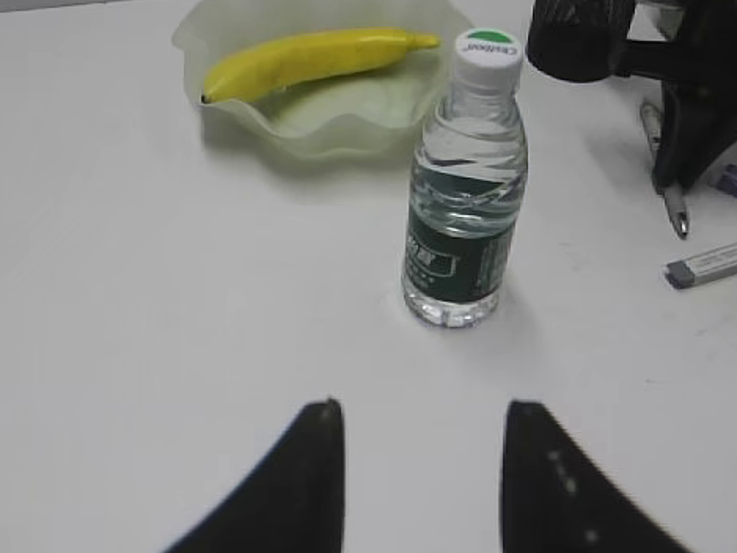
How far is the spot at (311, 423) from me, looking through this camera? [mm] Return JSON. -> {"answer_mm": 110}
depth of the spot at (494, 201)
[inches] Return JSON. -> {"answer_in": 14.5}
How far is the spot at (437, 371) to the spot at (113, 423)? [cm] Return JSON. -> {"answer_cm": 16.8}
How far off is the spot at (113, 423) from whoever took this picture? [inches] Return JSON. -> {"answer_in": 15.7}
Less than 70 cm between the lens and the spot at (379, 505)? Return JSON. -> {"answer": true}
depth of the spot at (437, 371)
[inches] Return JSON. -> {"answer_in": 16.6}
